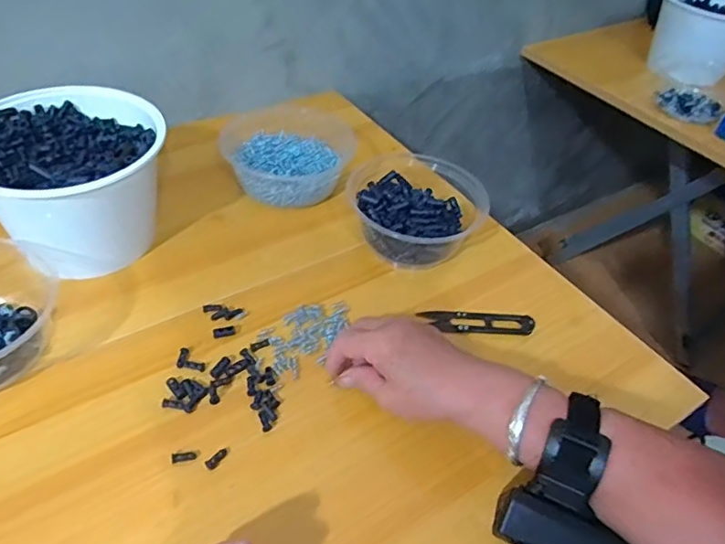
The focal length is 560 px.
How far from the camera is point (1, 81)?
57.6cm

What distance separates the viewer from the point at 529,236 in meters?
1.163

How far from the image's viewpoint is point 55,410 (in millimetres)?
406

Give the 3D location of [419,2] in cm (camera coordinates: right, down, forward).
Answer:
(7.4, -35.3, 73.3)

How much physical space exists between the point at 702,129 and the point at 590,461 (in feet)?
1.848

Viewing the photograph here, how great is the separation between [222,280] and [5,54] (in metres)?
0.340

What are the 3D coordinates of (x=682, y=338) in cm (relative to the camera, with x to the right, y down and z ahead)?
(54.7, 11.4, 97.9)

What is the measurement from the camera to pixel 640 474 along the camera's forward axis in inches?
13.15

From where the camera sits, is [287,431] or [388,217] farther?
[388,217]

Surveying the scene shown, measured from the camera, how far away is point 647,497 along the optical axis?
0.331 metres

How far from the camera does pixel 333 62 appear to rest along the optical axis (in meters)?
0.724

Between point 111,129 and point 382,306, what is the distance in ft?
0.979

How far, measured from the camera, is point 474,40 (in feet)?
2.682

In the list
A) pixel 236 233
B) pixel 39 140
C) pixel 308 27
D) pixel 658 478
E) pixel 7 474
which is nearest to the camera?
pixel 658 478

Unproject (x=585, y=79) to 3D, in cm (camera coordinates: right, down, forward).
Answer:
(31.9, -27.7, 81.0)

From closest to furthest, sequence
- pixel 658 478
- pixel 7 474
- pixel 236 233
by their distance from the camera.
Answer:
pixel 658 478 → pixel 7 474 → pixel 236 233

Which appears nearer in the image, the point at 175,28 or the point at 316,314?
the point at 316,314

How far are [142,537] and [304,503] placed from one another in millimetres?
102

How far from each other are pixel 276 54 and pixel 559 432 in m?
0.544

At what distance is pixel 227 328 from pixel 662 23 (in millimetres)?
759

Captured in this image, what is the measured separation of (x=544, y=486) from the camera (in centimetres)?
36.4

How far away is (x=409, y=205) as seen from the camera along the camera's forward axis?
534mm

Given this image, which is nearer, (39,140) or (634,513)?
(634,513)
